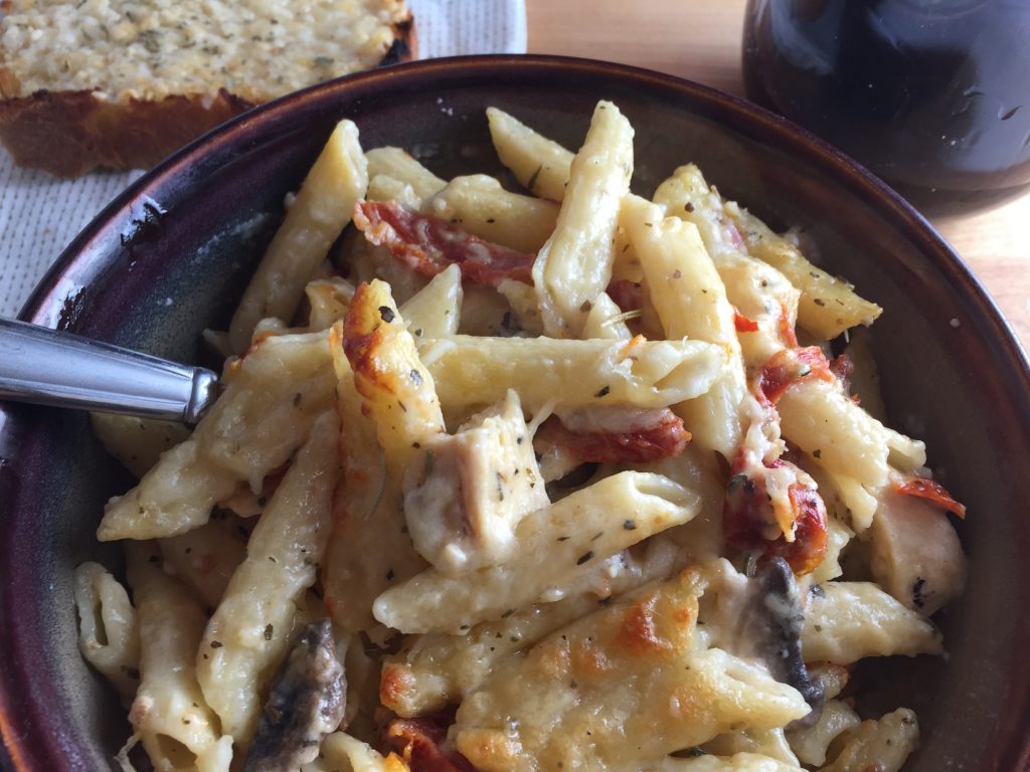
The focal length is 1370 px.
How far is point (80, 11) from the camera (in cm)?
31.3
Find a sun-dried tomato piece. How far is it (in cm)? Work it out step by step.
Location: (439, 244)
Endpoints: (354, 215), (529, 276)
Size in the image = √((529 − 354)² + (276 − 215)²) = 185 px
Actual size ≈ 3.3 cm
Distance from the camera = focal length × actual size / size in the image = 1370 × 3.3 / 185 = 24.4 cm
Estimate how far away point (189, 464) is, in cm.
21.7
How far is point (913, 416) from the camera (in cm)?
24.4
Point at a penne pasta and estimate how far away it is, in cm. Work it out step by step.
Location: (270, 586)
Endpoints: (223, 731), (335, 416)
Size in the image = √((335 − 223)² + (731 − 416)²) = 334 px
Actual size ≈ 5.0 cm
Distance from the camera = focal length × actual size / size in the image = 1370 × 5.0 / 334 = 20.5 cm
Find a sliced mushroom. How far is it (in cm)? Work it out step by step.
Location: (780, 630)
Endpoints: (761, 564), (807, 725)
Size in the image = √((807 − 761)² + (725 − 564)²) = 167 px
Actual size ≈ 2.5 cm
Distance from the camera = focal length × actual size / size in the image = 1370 × 2.5 / 167 = 20.5 cm
